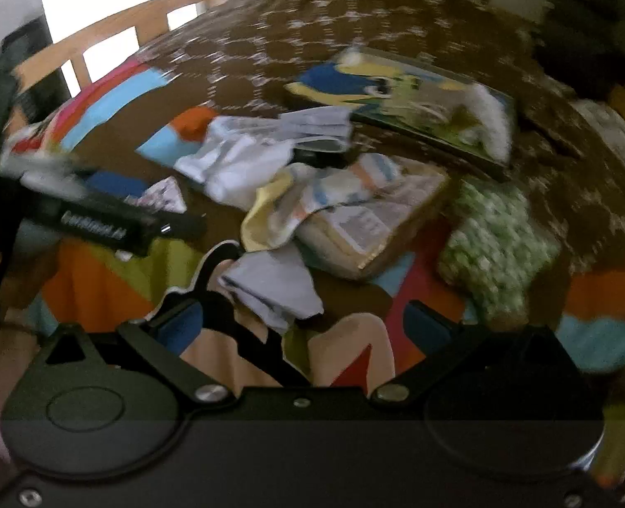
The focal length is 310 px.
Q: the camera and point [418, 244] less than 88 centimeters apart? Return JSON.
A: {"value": true}
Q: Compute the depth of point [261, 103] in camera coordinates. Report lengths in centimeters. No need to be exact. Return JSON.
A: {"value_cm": 51}
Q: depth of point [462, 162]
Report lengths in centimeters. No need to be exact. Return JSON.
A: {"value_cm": 42}
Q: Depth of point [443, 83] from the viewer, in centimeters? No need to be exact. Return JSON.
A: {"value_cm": 50}
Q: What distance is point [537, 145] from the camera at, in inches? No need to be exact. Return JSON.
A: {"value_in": 16}
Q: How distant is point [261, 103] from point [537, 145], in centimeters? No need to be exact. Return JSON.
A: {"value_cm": 50}
